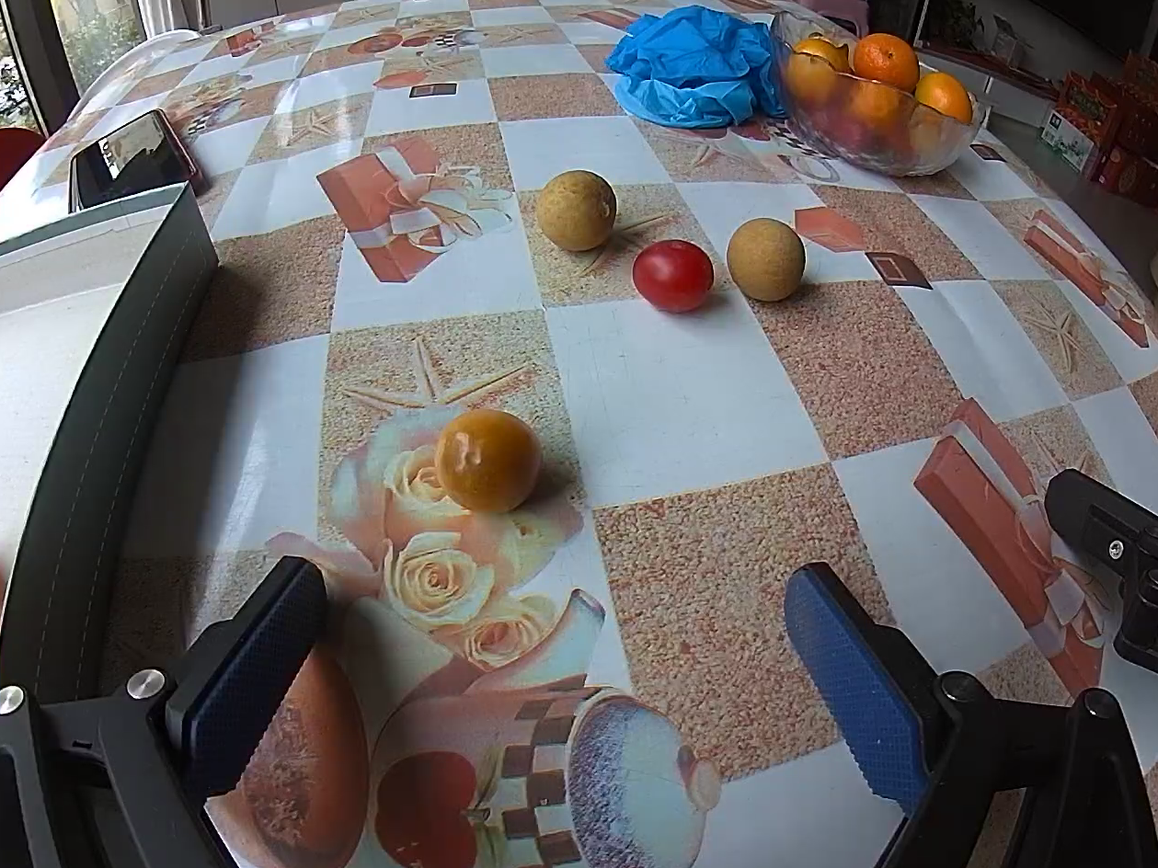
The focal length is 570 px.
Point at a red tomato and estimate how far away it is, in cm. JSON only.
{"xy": [674, 271], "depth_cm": 15.3}
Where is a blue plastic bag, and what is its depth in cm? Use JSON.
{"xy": [699, 68], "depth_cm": 24.0}
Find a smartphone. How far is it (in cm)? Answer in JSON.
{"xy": [143, 155], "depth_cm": 23.2}
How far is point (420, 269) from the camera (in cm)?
17.5
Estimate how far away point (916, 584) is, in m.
0.112
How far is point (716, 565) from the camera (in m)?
0.118
